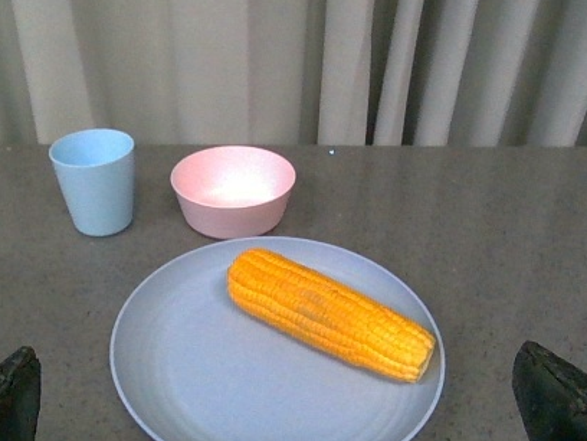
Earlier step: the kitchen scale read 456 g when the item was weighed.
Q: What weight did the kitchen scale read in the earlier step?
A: The kitchen scale read 456 g.
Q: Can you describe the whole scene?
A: A yellow corn cob lies on a pale blue plate on a dark grey-brown surface, with a light blue cup and a pink bowl behind it. Pale grey curtains hang in the background. Dark gripper fingers show at the left and right edges of the view.
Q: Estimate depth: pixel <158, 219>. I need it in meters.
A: 0.569 m.
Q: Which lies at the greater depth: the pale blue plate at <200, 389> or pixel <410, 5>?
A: Pixel <410, 5>.
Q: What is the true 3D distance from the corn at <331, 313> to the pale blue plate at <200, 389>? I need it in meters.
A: 0.102 m.
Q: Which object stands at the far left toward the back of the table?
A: It is a light blue cup.
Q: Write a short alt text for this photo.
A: A corn cob rests on a pale blue plate, with a light blue cup and a pink bowl behind it on a dark tabletop.
